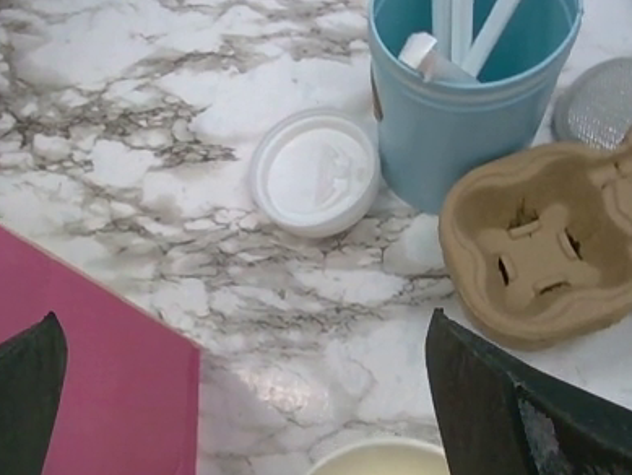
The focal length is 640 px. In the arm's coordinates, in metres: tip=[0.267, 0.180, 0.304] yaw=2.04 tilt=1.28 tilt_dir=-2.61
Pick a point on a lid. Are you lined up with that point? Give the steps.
Lid: at (314, 165)
Spot straight below the gripper: (347, 457)
Gap right in the image ≈ -0.011 m
Gap up in the image ≈ 0.200 m
Image right, in the arm's axes = (cos(yaw), sin(yaw)) = (cos(2.04), sin(2.04)) = (-0.452, 0.892)
Image up, in the arm's axes = (-sin(yaw), cos(yaw)) = (-0.892, -0.452)
Move = gap right × image right + gap up × image up = -0.011 × (-0.452, 0.892) + 0.200 × (-0.892, -0.452) = (-0.173, -0.100) m
Goal = tip + move = (0.267, 0.180) + (-0.173, -0.100) = (0.094, 0.080) m
Distance to move = √((-0.173)² + (-0.100)²) = 0.200 m
Lined up (within 0.02 m)? 0.200 ≥ 0.02, so no
